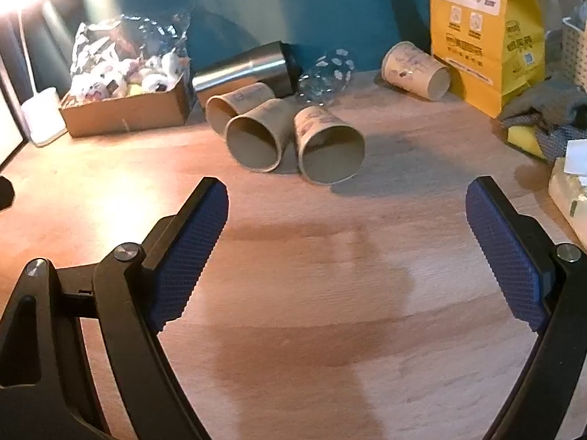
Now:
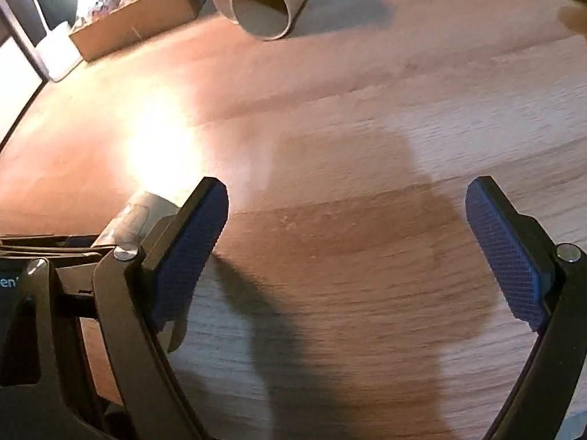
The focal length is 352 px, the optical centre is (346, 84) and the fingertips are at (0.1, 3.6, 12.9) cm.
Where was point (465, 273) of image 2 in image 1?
[427, 381]
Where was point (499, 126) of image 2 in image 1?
[459, 272]
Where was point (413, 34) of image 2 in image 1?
[391, 184]
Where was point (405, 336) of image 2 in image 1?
[376, 425]
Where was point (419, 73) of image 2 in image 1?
[396, 222]
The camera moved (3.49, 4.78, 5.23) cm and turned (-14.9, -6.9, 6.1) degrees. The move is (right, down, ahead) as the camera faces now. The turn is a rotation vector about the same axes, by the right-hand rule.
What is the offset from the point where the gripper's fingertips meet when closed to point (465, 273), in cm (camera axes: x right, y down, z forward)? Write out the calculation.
Match in image 1: (427, 381)
Lens distortion: too large to triangulate
Depth ≈ 14.9 cm
Right of the camera ≈ 5.9 cm
Down from the camera ≈ 9.4 cm
Offset = (right, down, depth) - fingertips = (5.9, 9.4, 14.9) - (0.1, 3.6, 12.9) = (5.8, 5.8, 2.0) cm
Between the fingers? no
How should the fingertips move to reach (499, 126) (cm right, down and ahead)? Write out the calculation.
Match in image 1: (459, 272)
Lens distortion: too large to triangulate
Depth ≈ 20.9 cm
Right of the camera ≈ 9.8 cm
Down from the camera ≈ 2.7 cm
Offset = (right, down, depth) - fingertips = (9.8, 2.7, 20.9) - (0.1, 3.6, 12.9) = (9.7, -0.9, 8.0) cm
Between the fingers? no
